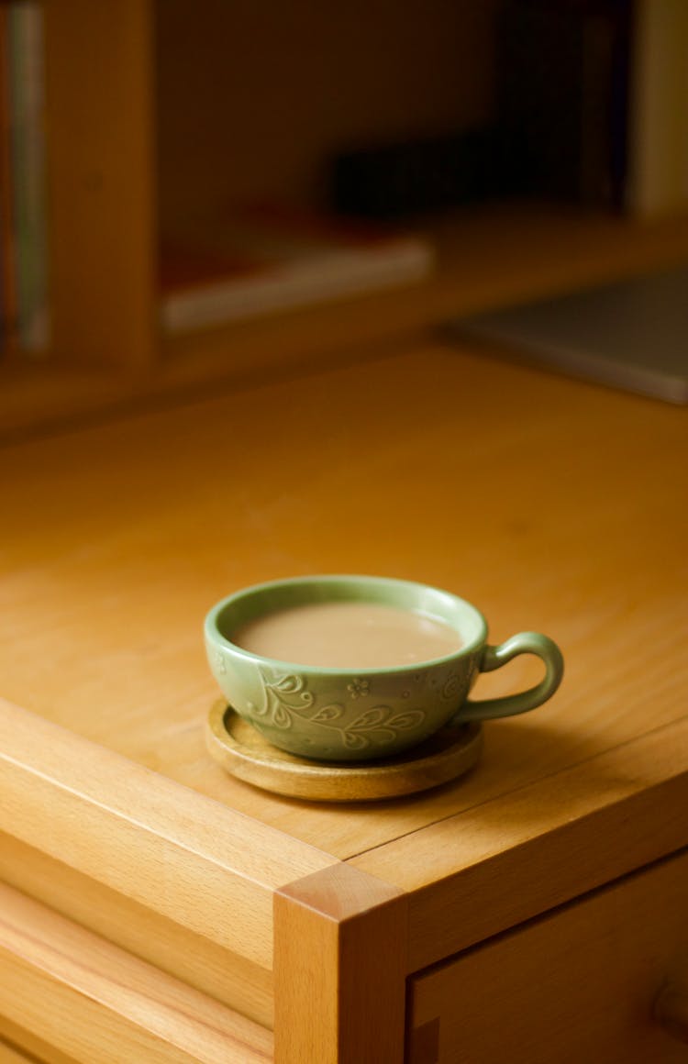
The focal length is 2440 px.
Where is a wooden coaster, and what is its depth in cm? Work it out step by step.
Position in the image: (339, 773)
Opposite edges: (212, 755), (471, 767)
Apparent size = √((471 - 212)² + (767 - 755)²) = 259 px
Actual size ≈ 10.2 cm
Distance = focal length · actual size / apparent size = 2440 · 10.2 / 259 = 96.1 cm
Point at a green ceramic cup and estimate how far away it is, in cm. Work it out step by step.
Position in the image: (365, 693)
Opposite edges: (212, 669), (560, 678)
Apparent size = √((560 - 212)² + (678 - 669)²) = 348 px
Actual size ≈ 13.4 cm
Distance = focal length · actual size / apparent size = 2440 · 13.4 / 348 = 94.0 cm
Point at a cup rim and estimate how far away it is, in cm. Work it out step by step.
Position in the image: (334, 670)
Opposite edges: (205, 622), (485, 627)
Apparent size = √((485 - 205)² + (627 - 622)²) = 280 px
Actual size ≈ 11.0 cm
Distance = focal length · actual size / apparent size = 2440 · 11.0 / 280 = 95.9 cm
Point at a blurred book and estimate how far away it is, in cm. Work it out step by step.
Position in the image: (282, 266)
Opposite edges: (160, 283), (431, 245)
Apparent size = √((431 - 160)² + (283 - 245)²) = 274 px
Actual size ≈ 18.6 cm
Distance = focal length · actual size / apparent size = 2440 · 18.6 / 274 = 165.6 cm
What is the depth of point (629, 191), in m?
1.977
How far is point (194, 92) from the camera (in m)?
1.812
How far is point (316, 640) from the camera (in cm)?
97.2
